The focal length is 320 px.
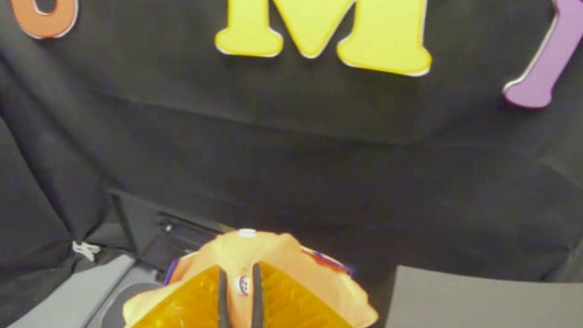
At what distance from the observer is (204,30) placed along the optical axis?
490mm

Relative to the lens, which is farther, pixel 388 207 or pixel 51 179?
pixel 51 179

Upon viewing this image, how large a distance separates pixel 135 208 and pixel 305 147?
1.174 feet

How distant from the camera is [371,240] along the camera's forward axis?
0.819 m

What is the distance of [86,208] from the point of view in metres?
1.038

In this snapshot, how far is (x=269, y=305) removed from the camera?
4.30 inches

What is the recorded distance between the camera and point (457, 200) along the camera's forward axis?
2.168 ft

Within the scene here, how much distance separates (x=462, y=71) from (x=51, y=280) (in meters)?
1.631

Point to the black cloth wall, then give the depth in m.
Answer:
[295, 156], 0.669 m

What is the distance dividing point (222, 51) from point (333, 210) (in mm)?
488

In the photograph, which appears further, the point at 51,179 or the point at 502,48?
the point at 51,179

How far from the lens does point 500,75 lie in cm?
44.2

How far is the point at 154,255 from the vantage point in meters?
0.491

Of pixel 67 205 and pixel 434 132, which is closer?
pixel 434 132

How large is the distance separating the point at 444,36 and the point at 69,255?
5.068 ft

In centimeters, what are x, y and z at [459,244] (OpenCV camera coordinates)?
(46.8, 25.7, 75.7)

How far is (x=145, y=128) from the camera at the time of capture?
27.70 inches

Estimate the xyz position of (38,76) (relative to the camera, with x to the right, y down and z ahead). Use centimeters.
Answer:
(-67.6, -26.1, 62.4)
